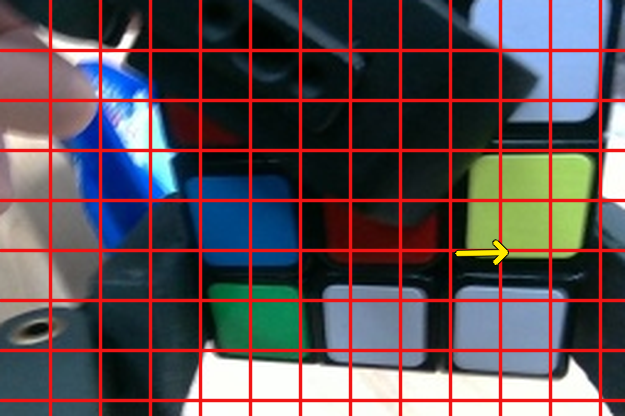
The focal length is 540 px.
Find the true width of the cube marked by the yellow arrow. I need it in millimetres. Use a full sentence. The width of the cube marked by the yellow arrow is 17 mm.
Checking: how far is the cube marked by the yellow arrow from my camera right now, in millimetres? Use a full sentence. The cube marked by the yellow arrow sits 77 mm from the camera.
